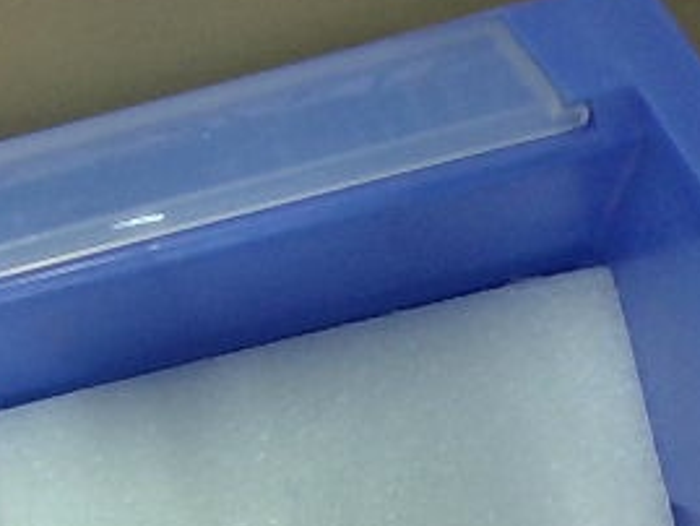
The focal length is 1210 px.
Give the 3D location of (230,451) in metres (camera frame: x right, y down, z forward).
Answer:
(-0.025, 0.039, 0.245)

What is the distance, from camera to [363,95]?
0.224 metres

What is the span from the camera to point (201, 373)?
9.74 inches

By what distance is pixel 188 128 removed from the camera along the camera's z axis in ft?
0.731

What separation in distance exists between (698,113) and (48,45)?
146 mm

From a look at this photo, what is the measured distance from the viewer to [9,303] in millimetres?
211

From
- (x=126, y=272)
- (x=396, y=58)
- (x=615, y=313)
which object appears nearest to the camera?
(x=126, y=272)

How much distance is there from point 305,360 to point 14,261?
2.63 inches

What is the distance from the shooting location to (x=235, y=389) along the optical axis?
24.7cm

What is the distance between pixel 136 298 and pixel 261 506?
55 mm

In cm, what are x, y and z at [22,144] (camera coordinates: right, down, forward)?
(-6.2, -2.2, 22.7)

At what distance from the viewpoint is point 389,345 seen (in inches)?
9.77

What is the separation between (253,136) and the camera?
0.218 meters

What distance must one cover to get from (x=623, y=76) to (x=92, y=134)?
9.6 cm

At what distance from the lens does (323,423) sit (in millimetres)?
246

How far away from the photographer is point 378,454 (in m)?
0.246

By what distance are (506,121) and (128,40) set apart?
103mm

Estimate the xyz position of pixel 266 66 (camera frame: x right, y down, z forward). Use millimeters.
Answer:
(-19, -44, 280)

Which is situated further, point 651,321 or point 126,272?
point 651,321

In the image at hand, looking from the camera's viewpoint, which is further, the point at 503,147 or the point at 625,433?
the point at 625,433

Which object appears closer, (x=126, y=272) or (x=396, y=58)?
(x=126, y=272)

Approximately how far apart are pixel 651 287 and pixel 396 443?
0.059 meters

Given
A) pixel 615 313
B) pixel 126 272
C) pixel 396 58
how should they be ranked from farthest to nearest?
pixel 615 313 > pixel 396 58 > pixel 126 272
